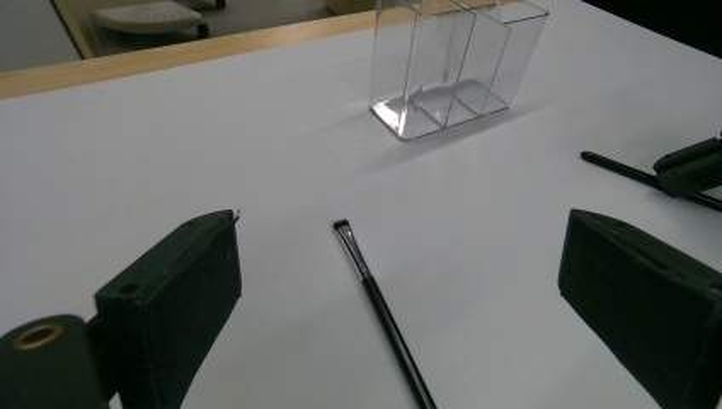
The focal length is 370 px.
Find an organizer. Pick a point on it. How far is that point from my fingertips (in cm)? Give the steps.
Where the fingertips would meet: at (393, 228), depth ≈ 11.4 cm
Organizer: at (452, 46), depth ≈ 25.7 cm
Ahead = object depth - fingertip depth = 25.7 - 11.4 = 14.3 cm
Right of the fingertips ≈ 5.3 cm
Down from the fingertips ≈ -11.7 cm
Distance = √(ahead² + right² + down²) = √(14.3² + 5.3² + (-11.7)²) = 19.2 cm
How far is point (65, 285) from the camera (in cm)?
19.9
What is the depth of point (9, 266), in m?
0.205
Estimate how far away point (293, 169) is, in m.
0.274
